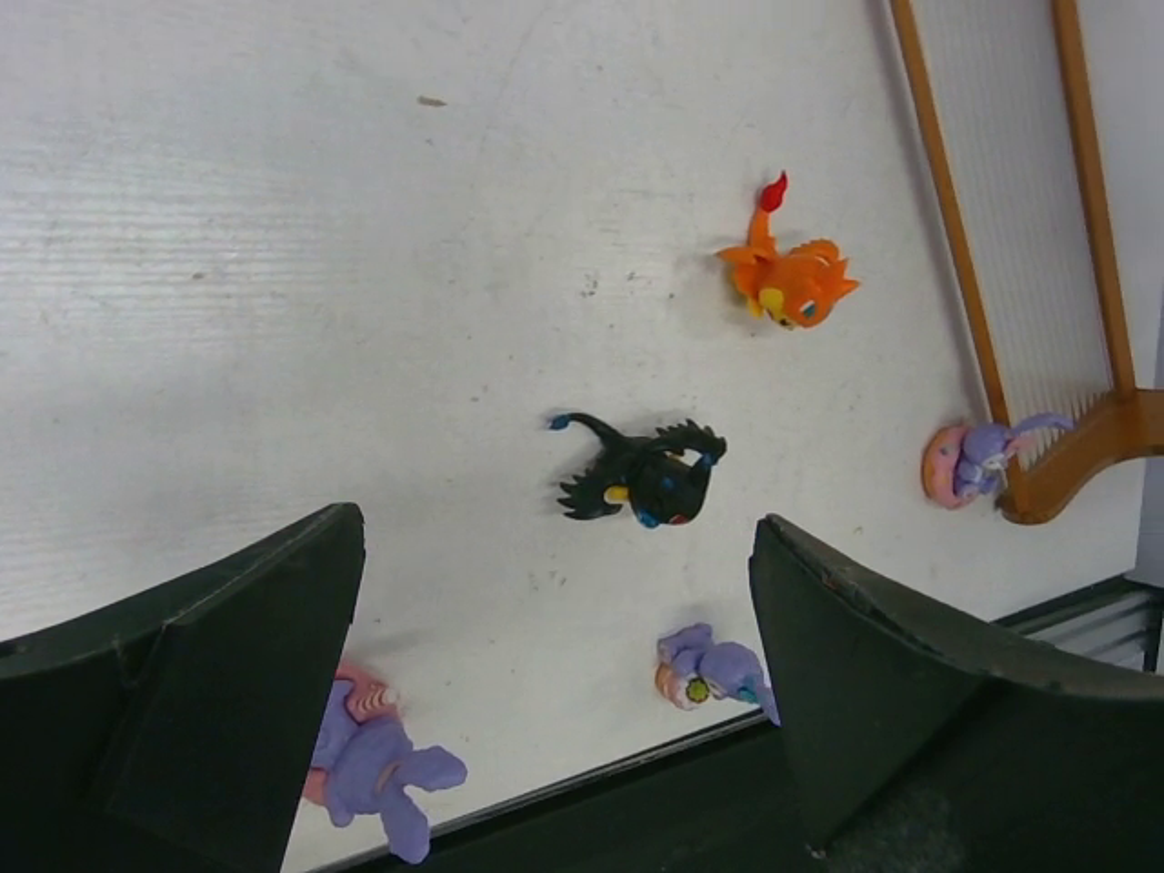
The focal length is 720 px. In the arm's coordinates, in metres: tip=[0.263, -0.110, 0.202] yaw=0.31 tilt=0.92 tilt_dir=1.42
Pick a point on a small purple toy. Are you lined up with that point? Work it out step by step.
Small purple toy: at (701, 672)
Where the gripper would land if lowered vertically: (349, 447)
Gap right in the picture ≈ 0.179 m
Gap up in the picture ≈ -0.128 m
Picture right, in the arm's axes = (cos(yaw), sin(yaw)) = (cos(0.31), sin(0.31)) = (0.952, 0.305)
Picture up, in the arm's axes = (-sin(yaw), cos(yaw)) = (-0.305, 0.952)
Move = gap right × picture right + gap up × picture up = 0.179 × (0.952, 0.305) + (-0.128) × (-0.305, 0.952) = (0.209, -0.067) m
New position = tip + move = (0.263, -0.110) + (0.209, -0.067) = (0.472, -0.177) m
Distance to move = √(0.209² + (-0.067)²) = 0.219 m
Lined up (within 0.02 m)? 0.219 ≥ 0.02, so no
